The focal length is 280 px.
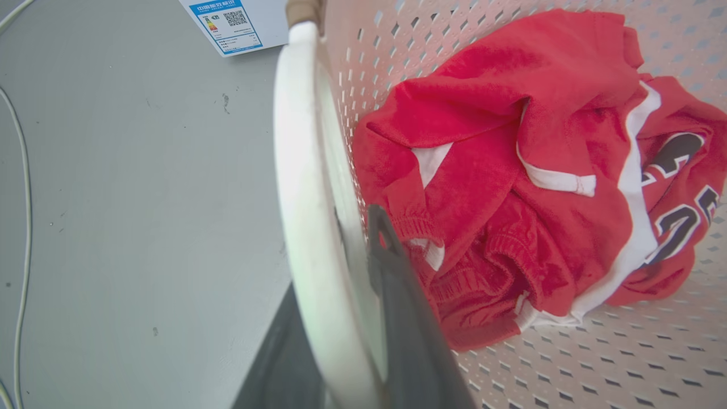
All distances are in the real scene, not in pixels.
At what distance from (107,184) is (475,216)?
627mm

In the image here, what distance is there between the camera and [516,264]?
0.202 meters

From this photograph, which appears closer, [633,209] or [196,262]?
[633,209]

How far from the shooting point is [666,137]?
0.209m

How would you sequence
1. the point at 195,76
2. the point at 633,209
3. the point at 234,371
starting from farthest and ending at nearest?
the point at 195,76
the point at 234,371
the point at 633,209

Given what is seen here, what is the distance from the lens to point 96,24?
54.9 cm

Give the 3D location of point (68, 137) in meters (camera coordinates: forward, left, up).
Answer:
(0.511, 0.573, 0.115)

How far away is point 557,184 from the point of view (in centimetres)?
18.9

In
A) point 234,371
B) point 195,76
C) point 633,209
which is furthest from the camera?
point 195,76

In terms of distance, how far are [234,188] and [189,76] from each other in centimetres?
24.6

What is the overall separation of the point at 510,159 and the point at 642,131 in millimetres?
120

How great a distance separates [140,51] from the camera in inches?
21.17

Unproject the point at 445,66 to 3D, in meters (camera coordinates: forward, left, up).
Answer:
(0.209, -0.062, 0.098)

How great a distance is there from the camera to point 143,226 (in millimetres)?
484

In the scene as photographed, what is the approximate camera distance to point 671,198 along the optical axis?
19.4 cm

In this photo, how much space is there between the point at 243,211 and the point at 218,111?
198 millimetres

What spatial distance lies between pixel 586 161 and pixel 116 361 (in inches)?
27.48

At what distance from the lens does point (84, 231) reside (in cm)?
48.2

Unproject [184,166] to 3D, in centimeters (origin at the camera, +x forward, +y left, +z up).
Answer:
(50.2, 32.5, 5.5)

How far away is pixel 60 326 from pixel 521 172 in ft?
2.419

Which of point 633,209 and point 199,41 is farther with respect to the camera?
point 199,41

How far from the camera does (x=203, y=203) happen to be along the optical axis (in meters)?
0.491
